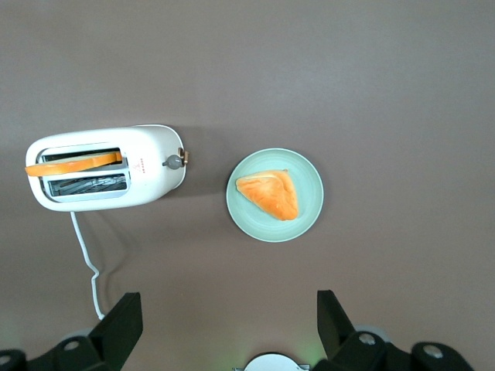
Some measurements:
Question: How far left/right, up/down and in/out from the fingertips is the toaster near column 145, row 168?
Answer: 158 millimetres left, 41 millimetres up, 318 millimetres forward.

